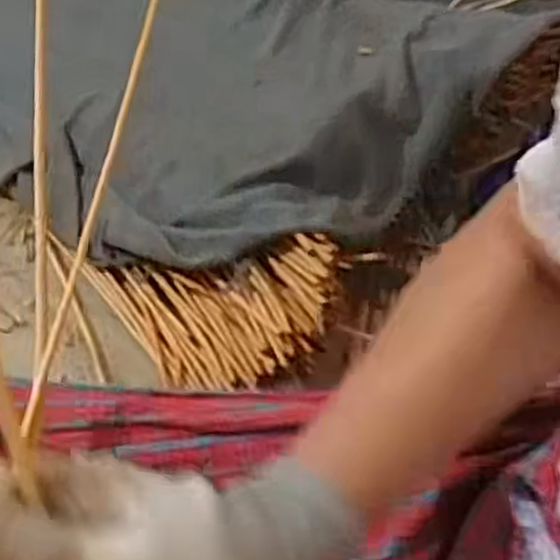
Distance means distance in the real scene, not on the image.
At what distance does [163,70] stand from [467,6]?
537 millimetres

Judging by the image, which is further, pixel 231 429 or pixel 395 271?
pixel 395 271

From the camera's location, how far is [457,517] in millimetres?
460

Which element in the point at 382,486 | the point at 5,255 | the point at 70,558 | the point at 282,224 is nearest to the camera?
the point at 70,558

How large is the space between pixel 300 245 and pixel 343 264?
8.5 centimetres

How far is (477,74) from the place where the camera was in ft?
3.514

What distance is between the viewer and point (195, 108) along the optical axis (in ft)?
3.508

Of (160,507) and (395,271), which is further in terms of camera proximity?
(395,271)

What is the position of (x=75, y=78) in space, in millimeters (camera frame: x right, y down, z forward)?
(-309, -306, 1091)

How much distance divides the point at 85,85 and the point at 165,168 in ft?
0.708

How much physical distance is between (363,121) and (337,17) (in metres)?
0.264

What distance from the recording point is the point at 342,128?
100.9cm

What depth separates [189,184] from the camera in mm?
1030

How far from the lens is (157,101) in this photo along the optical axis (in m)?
1.048

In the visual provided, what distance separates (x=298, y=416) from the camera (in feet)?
1.662

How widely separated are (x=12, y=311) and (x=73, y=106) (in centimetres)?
32.7

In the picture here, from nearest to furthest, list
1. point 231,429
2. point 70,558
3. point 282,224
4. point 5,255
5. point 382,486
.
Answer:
1. point 70,558
2. point 382,486
3. point 231,429
4. point 282,224
5. point 5,255

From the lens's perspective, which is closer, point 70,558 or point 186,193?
point 70,558

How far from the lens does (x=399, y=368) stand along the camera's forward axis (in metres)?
0.403

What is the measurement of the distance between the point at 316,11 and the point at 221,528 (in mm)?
1008

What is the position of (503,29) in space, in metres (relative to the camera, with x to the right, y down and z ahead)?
(0.306, -0.352, 1.096)

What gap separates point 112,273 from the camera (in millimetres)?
991

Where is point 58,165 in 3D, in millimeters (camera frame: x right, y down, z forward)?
(-318, -163, 1040)
